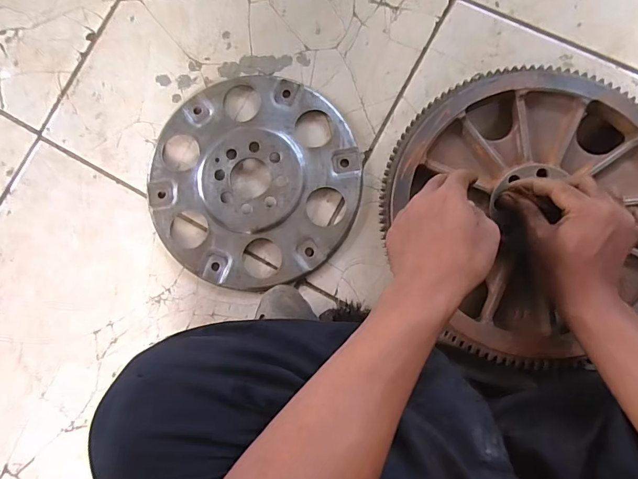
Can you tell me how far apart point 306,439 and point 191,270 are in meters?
0.30

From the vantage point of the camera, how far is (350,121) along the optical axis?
50.2 cm

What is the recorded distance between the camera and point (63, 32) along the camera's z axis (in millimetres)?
529

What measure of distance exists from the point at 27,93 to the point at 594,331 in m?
0.69

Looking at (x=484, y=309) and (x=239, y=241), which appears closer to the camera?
(x=484, y=309)

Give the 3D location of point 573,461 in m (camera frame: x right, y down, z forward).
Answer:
(0.203, 0.178, 0.323)

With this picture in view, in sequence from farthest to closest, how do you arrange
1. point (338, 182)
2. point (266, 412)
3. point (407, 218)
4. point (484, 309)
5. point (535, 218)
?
point (338, 182) > point (484, 309) > point (535, 218) > point (407, 218) > point (266, 412)

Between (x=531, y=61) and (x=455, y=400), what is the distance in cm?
40.3

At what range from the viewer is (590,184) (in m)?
0.38

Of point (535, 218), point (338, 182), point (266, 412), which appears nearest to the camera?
point (266, 412)

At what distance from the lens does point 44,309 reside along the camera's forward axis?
0.51 metres

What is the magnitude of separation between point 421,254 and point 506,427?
194 mm

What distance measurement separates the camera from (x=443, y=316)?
0.29m

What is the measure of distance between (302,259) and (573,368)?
0.31m

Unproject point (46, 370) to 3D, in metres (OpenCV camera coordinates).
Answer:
(-0.343, 0.165, 0.511)

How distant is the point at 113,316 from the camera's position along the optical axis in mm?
509

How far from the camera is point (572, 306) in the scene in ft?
1.15

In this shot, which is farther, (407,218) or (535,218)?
(535,218)

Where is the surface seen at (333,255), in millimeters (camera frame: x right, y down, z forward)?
(17, 19, 490)

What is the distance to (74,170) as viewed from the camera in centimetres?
52.3

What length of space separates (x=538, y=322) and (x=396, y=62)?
13.46 inches

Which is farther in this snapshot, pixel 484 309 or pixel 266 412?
pixel 484 309

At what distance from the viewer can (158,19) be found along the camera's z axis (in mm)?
529
